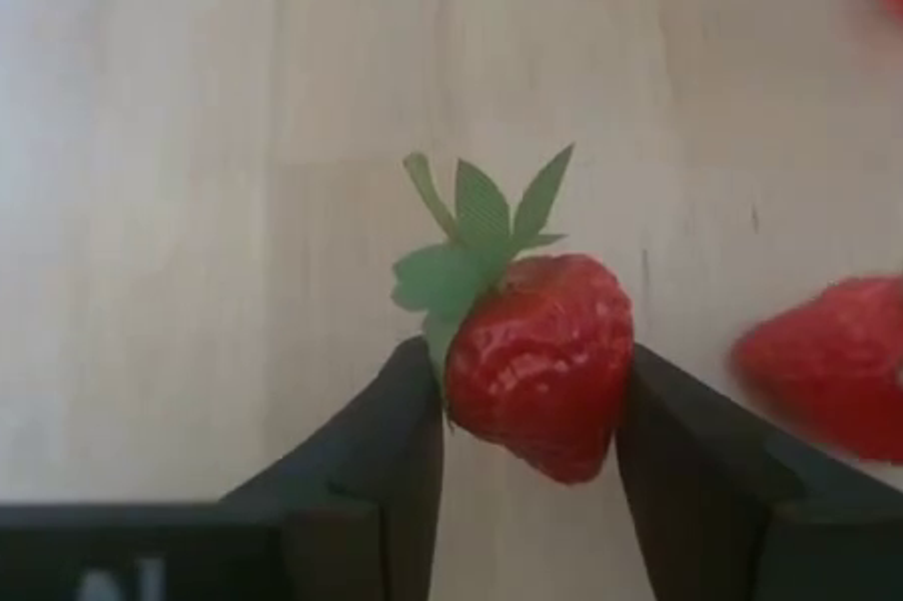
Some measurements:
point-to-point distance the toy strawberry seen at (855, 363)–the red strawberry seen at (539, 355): 6 cm
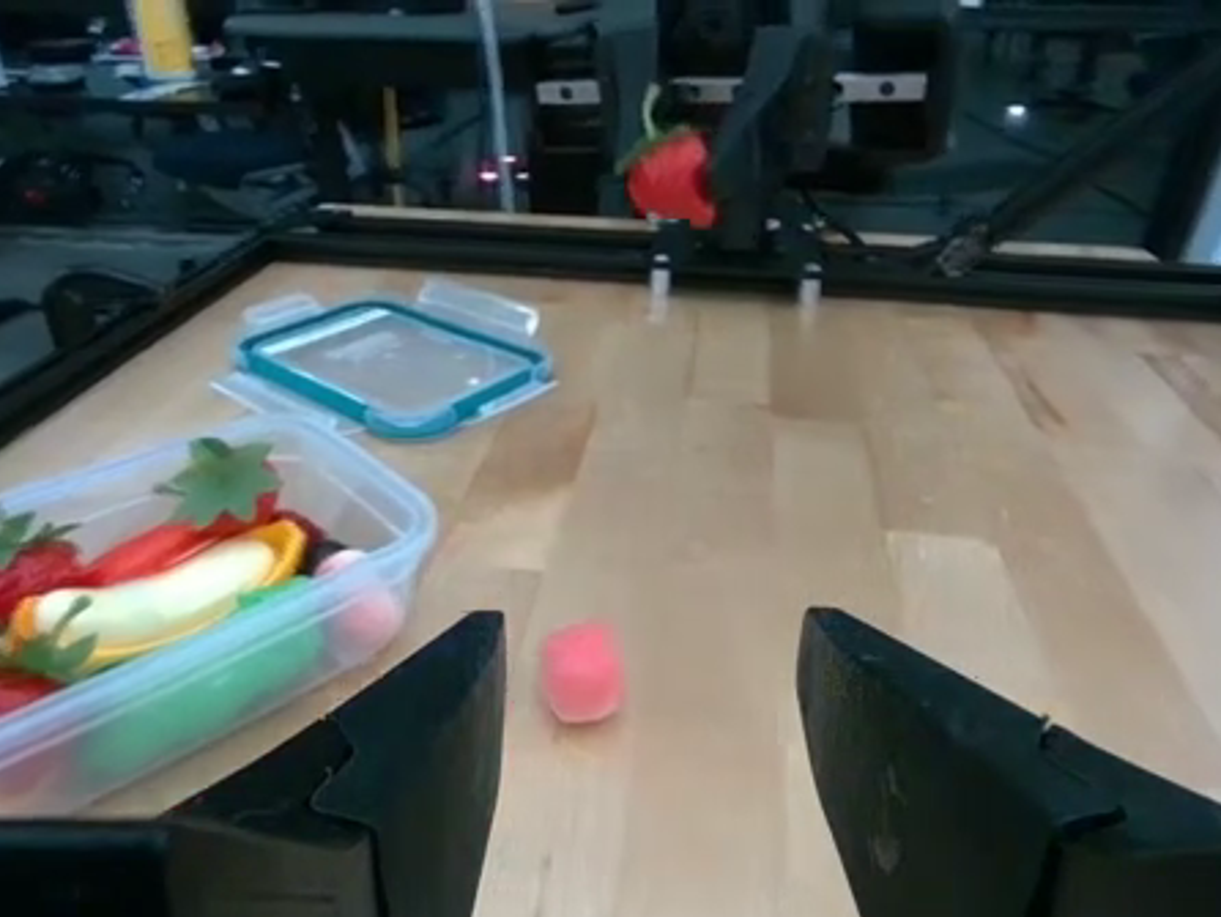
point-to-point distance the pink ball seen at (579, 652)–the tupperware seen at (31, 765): 16 cm
